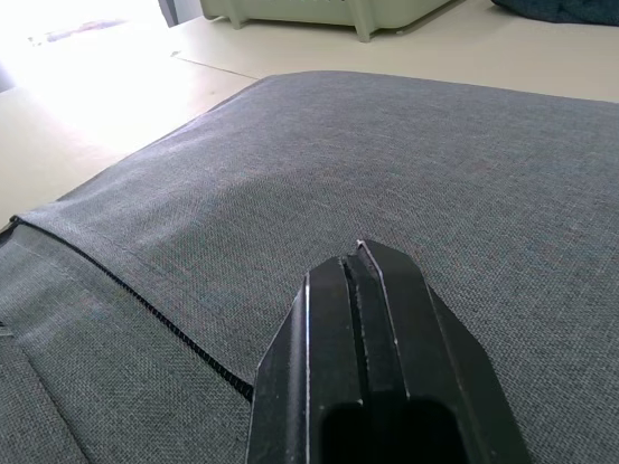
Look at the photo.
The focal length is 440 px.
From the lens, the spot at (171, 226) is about 14.3 centimeters away.
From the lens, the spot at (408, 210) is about 12.7 centimeters away.
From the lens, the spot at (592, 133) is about 14.4 centimeters away.
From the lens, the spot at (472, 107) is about 16.4 centimeters away.
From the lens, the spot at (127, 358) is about 10.5 centimeters away.
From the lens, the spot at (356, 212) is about 13.0 centimeters away.
